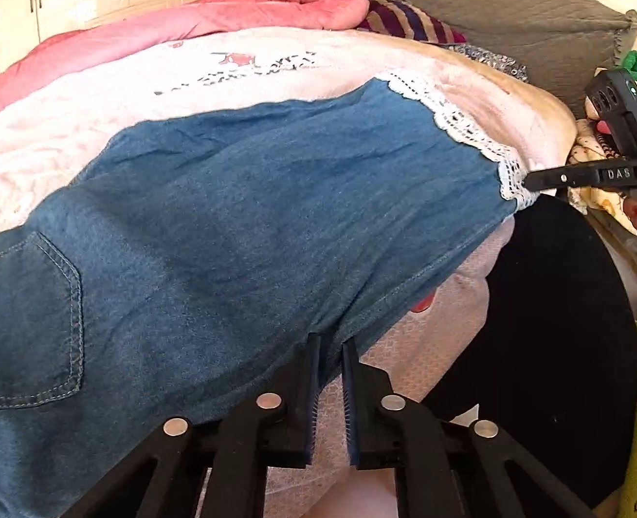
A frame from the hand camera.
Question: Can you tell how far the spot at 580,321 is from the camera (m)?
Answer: Estimated at 0.149 meters.

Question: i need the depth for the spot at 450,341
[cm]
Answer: It's about 17.3 centimeters away.

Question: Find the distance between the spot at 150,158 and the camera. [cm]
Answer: About 15.7 centimeters from the camera.

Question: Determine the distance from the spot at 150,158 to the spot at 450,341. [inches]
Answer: That's roughly 8.7 inches.

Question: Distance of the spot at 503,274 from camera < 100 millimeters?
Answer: No

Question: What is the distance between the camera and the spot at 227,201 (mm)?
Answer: Around 142 millimeters.

